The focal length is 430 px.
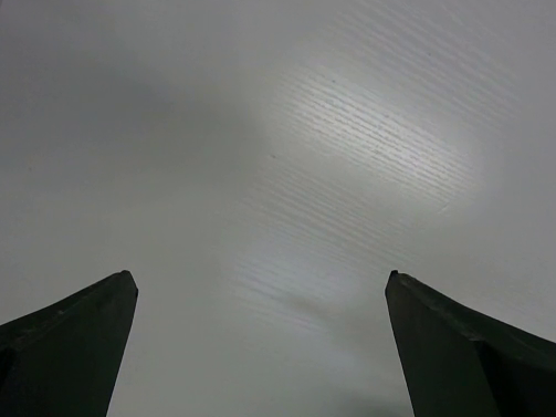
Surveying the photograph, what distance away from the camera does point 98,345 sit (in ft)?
0.383

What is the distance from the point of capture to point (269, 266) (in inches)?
11.56

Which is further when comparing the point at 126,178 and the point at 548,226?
the point at 548,226

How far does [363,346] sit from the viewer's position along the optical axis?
333 mm

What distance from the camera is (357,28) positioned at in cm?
24.6

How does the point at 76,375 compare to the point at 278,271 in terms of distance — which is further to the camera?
the point at 278,271

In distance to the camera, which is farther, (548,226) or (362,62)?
(548,226)

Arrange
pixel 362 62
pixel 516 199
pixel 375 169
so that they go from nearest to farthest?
pixel 362 62, pixel 375 169, pixel 516 199

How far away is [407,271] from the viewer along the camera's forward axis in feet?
1.026

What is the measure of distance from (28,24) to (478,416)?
25.5cm

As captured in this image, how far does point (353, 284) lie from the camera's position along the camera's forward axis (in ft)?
1.016

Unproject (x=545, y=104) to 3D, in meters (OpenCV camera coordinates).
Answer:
(0.172, -0.067, 0.279)

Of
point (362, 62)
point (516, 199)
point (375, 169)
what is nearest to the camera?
point (362, 62)

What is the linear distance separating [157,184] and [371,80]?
0.142 metres

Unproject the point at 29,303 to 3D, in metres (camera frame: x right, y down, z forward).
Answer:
(-0.163, 0.062, 0.278)

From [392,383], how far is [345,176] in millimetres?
189

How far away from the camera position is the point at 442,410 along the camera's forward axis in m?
0.097

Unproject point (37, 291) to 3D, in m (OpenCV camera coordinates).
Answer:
(-0.156, 0.054, 0.276)

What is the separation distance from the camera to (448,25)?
25.2 cm

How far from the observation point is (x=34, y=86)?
233 millimetres

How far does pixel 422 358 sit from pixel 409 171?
0.624 ft

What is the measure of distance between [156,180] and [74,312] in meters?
0.164
